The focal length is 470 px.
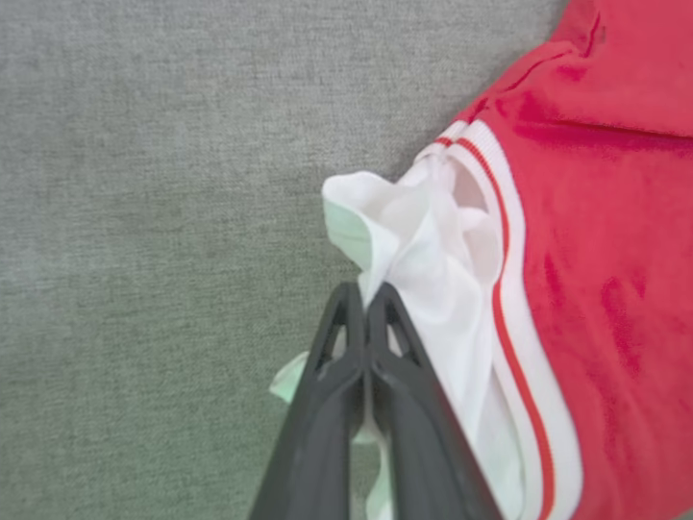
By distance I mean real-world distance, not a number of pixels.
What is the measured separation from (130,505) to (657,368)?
6.40 inches

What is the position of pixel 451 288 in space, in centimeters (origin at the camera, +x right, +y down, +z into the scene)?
(2.6, 0.7, 11.7)

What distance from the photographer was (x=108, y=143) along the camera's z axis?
0.142 m

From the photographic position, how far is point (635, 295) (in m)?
0.158

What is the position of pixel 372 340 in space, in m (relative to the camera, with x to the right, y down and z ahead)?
(0.005, 0.014, 0.085)

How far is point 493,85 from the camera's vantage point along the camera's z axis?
16.1 cm

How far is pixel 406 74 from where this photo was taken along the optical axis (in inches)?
6.27

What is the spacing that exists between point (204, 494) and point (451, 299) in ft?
0.295

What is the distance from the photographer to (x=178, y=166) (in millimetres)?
144

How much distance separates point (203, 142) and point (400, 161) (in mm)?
63

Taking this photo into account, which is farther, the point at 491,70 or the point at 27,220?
the point at 491,70

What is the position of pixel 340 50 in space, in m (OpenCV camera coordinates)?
(-0.002, -0.072, 0.157)

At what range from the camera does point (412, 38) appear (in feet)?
0.532

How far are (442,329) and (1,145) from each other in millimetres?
136

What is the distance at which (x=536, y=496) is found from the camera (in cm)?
12.4

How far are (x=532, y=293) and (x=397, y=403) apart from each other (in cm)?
9.1

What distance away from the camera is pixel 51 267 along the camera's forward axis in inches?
5.37

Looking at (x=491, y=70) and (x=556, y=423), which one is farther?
(x=491, y=70)

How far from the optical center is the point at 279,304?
0.477 feet

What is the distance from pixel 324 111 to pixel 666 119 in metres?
0.126
